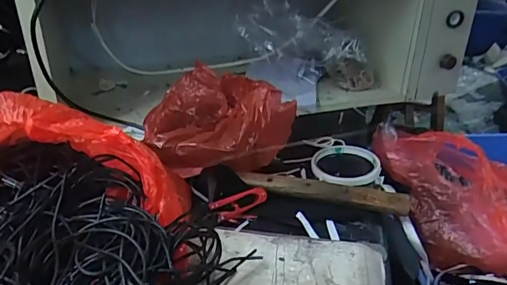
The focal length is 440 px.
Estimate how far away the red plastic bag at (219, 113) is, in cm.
57.2
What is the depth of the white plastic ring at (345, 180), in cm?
57.2
